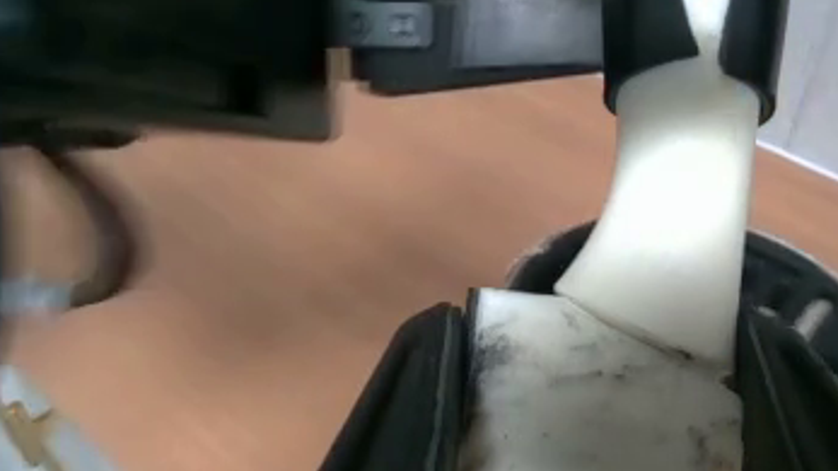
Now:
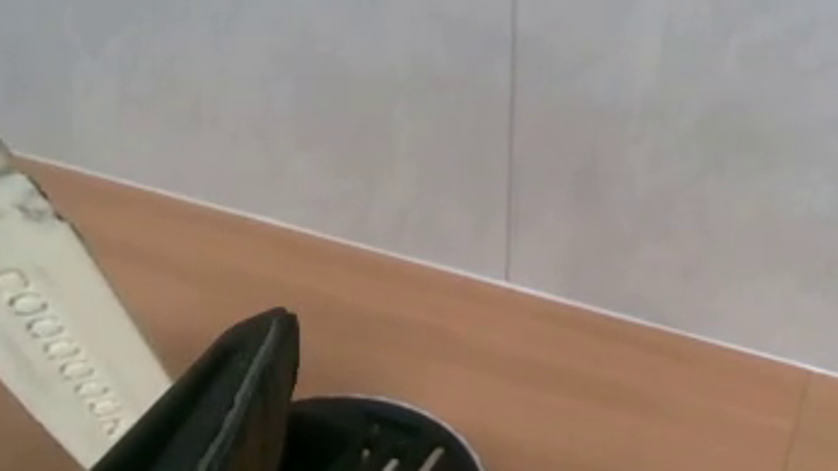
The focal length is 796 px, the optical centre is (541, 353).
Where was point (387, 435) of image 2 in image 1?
[767, 273]
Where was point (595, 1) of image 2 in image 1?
out of view
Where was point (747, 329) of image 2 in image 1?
out of view
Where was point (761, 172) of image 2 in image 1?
out of view
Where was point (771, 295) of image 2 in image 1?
out of view
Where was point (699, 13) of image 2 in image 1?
out of view
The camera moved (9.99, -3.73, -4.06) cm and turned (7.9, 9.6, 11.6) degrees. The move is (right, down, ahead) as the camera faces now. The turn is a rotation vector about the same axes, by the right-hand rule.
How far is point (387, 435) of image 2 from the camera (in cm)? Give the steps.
Same point in image 1: (767, 273)
Lens distortion: small
With the camera's turn undone = (767, 273) rotated by (-7.9, -9.6, -11.6) degrees = (619, 354)
Disparity in x = 619 - 387 = 232 px
Pixels from centre = 619 - 541 = 78 px
Depth = (focal length * move right - pixels from centre * move ahead) / disparity = (796 * 9.99 - 78 * (-4.06)) / 232 = (7952.04 - (-316.68)) / 232 = 8268.72 / 232 = 35.6 cm
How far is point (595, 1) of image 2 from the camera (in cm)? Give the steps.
Same point in image 1: out of view, so can't triangulate
Depth by eye ≈ 60.9 cm
